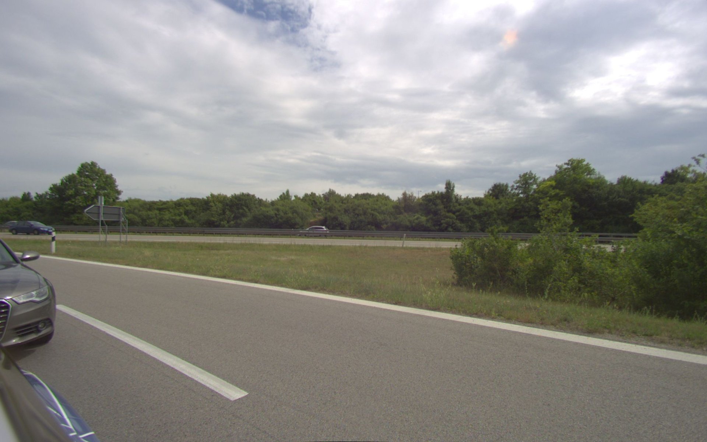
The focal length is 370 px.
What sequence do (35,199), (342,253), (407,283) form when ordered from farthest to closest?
(35,199) → (342,253) → (407,283)

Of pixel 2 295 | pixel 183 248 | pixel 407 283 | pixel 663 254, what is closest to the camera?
pixel 2 295

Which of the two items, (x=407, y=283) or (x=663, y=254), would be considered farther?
(x=407, y=283)

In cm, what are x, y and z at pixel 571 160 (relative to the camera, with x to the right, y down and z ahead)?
(3487, -906, 5728)

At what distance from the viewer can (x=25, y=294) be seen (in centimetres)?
419

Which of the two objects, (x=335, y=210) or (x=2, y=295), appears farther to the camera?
(x=335, y=210)

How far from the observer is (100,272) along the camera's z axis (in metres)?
11.8

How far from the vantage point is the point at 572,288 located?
1169cm

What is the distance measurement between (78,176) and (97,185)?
12.0ft

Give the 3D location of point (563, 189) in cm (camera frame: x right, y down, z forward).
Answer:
(3282, -443, 5607)

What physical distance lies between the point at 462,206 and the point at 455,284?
1887 inches

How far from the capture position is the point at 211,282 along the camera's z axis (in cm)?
936

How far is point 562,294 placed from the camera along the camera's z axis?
11.4 m

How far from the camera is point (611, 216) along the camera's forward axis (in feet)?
176

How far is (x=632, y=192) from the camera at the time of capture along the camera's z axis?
53.6 metres

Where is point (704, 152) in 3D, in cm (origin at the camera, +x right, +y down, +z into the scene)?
(1063, -194, 1096)

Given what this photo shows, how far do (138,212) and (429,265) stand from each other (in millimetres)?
62172

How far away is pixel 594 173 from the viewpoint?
5571 centimetres

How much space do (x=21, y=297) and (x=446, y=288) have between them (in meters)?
12.1

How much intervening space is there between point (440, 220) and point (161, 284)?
2038 inches

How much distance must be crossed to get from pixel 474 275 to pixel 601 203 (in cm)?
5162

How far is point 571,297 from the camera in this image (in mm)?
11164

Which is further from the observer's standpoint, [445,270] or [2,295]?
[445,270]
